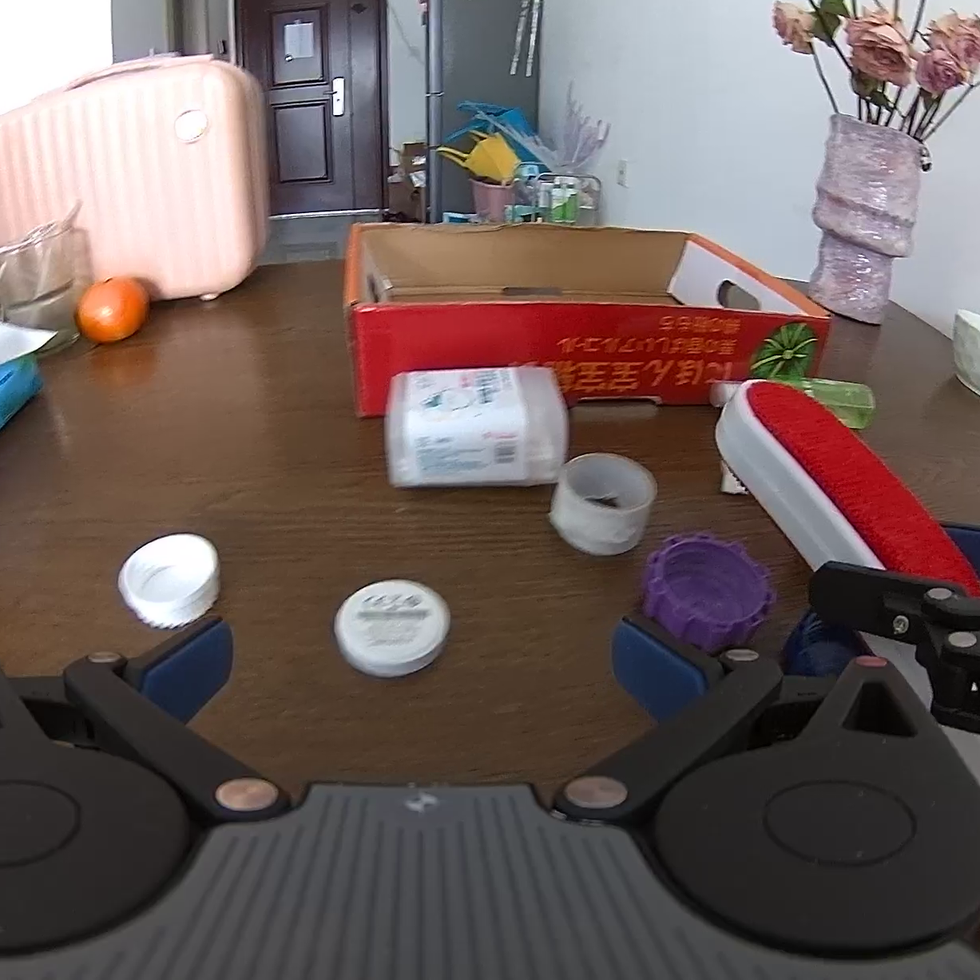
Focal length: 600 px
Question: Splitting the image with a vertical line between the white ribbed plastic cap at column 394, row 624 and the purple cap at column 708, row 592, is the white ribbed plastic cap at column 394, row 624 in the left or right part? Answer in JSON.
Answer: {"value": "left"}

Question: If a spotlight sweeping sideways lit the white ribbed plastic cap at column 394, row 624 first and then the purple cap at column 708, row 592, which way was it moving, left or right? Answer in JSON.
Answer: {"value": "right"}

